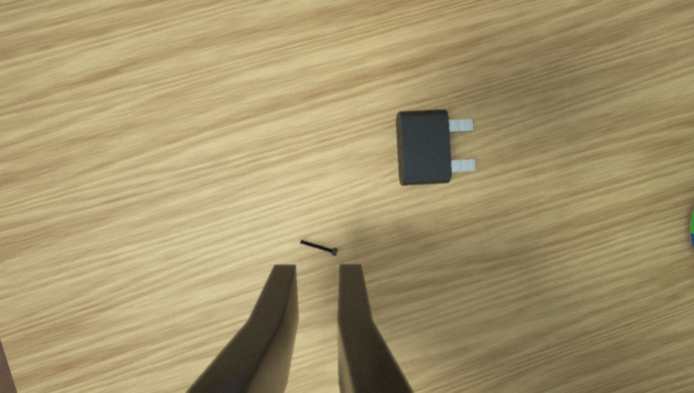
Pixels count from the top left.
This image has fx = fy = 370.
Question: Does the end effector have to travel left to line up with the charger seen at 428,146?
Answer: no

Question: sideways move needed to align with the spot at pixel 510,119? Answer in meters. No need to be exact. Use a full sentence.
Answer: The lateral shift required before the jaws line up with the spot at pixel 510,119 is 0.10m to the right.

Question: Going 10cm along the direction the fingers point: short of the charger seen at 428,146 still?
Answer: no

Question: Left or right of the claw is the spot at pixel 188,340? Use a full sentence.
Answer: Measured against the claw, the spot at pixel 188,340 lies left.

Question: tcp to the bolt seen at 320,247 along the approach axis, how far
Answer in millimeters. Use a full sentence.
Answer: For the fingertips to be even with the bolt seen at 320,247, the arm must advance 71mm.

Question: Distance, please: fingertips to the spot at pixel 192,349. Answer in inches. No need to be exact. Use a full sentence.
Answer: The distance separating the spot at pixel 192,349 from the fingertips is 5in.

